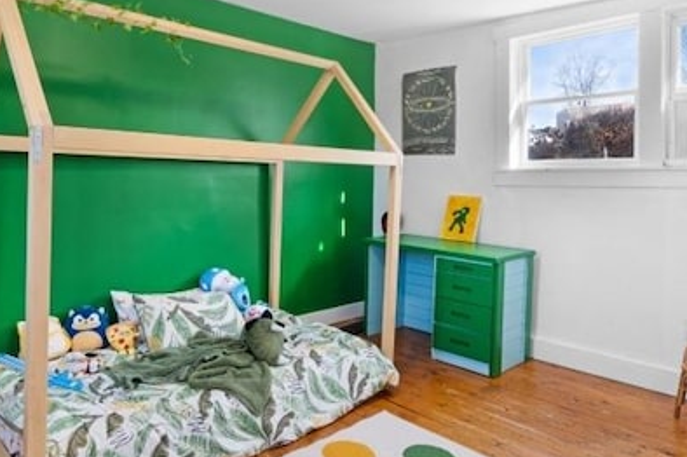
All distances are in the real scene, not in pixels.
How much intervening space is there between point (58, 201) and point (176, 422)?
4.38 ft

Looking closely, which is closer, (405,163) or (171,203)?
(171,203)

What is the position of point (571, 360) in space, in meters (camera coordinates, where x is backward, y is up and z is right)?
(-3.70, -0.84, 1.46)

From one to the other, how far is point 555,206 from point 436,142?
3.33 ft

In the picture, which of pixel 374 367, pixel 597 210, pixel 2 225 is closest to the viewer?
pixel 2 225

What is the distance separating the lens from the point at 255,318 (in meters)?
3.07

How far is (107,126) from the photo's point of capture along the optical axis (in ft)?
9.17

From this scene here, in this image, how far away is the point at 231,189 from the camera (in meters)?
3.47

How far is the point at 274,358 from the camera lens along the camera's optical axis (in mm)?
2682

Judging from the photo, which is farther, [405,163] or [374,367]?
[405,163]

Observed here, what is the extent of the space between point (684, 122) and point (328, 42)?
2404 mm

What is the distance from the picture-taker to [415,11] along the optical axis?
357cm

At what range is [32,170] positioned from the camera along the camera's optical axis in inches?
60.1

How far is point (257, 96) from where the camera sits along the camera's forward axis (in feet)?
11.8

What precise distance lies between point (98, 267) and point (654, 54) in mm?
3454

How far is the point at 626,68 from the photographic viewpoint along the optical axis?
3.45 meters

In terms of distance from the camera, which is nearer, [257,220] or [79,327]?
[79,327]

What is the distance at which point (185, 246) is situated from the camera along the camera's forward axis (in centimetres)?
324

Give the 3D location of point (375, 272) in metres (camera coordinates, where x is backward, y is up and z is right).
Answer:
(-4.18, -0.33, 0.23)

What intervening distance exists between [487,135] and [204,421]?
284 cm

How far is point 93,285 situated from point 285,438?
1.34 metres

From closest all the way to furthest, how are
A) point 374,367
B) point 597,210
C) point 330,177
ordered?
point 374,367 → point 597,210 → point 330,177

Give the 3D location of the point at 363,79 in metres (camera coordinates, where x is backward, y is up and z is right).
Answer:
(-4.46, 1.29, 0.16)
